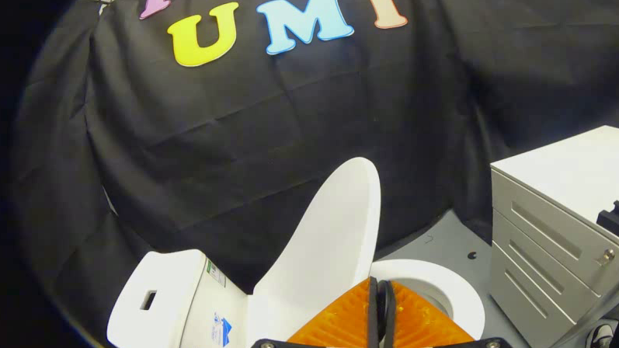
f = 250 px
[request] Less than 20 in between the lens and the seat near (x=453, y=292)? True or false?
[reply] true
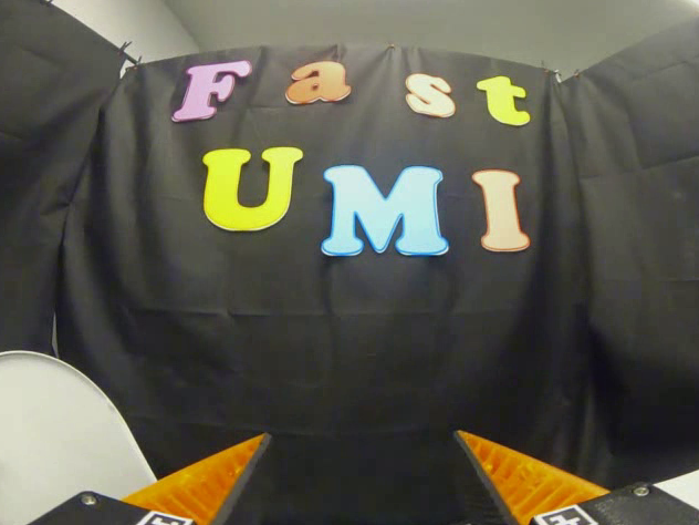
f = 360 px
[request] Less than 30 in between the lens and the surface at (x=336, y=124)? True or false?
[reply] false
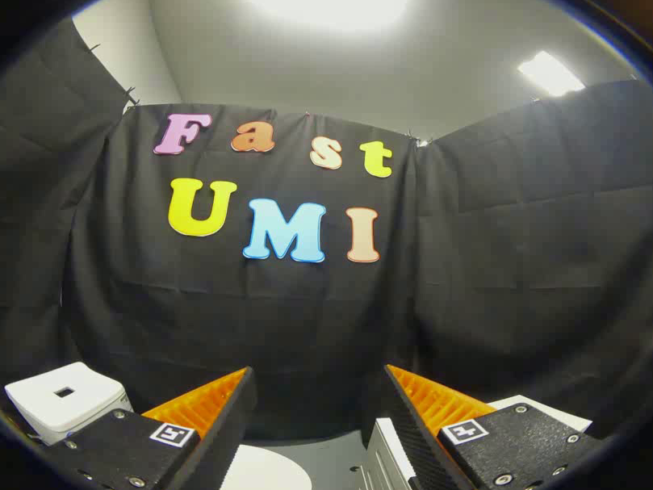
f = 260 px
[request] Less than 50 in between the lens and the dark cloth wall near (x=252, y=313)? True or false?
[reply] true
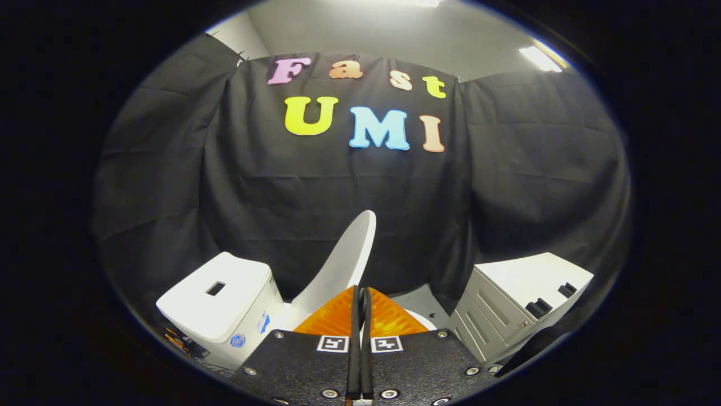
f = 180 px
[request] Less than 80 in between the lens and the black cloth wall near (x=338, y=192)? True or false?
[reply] true
